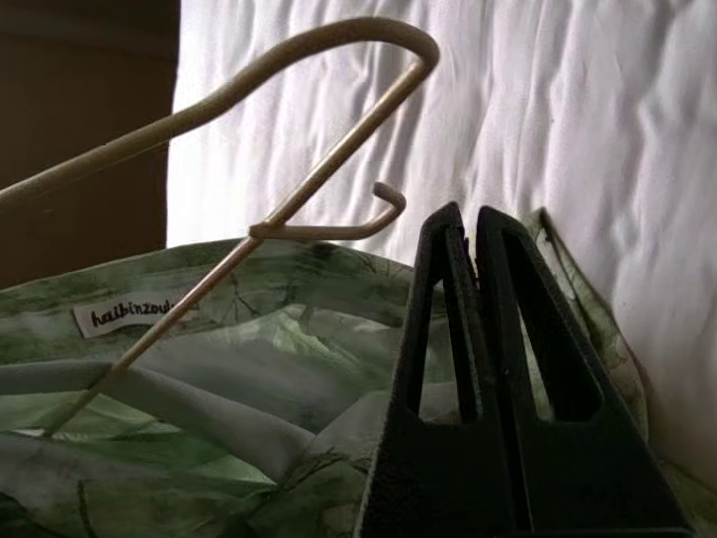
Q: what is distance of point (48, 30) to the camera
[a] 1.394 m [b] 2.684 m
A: [a] 1.394 m
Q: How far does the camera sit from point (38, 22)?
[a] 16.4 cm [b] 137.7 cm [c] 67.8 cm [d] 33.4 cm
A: [b] 137.7 cm
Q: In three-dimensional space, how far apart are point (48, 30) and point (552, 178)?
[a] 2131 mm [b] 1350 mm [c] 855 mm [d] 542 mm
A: [b] 1350 mm
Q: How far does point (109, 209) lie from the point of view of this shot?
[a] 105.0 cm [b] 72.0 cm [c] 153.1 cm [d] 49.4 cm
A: [c] 153.1 cm
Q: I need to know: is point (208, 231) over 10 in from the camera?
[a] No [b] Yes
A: [b] Yes
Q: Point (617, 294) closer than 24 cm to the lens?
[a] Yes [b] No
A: [b] No
